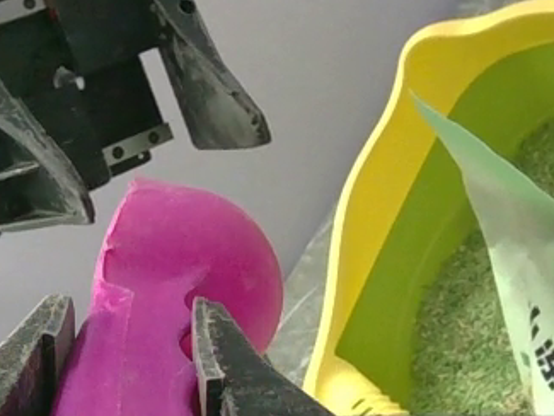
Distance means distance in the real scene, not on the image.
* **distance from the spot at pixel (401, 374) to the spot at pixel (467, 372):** 0.061 meters
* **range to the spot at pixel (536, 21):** 0.492 meters
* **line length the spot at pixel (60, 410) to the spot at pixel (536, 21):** 0.457 meters
